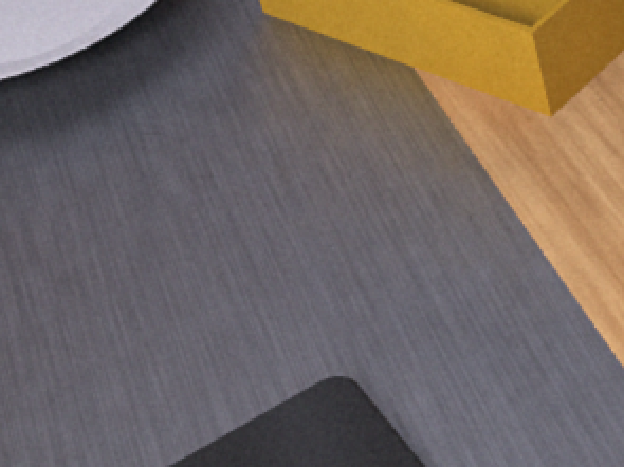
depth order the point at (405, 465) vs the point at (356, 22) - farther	the point at (356, 22)
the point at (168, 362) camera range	68cm
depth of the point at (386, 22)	77cm
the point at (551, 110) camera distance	72cm
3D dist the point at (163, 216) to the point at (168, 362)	9cm
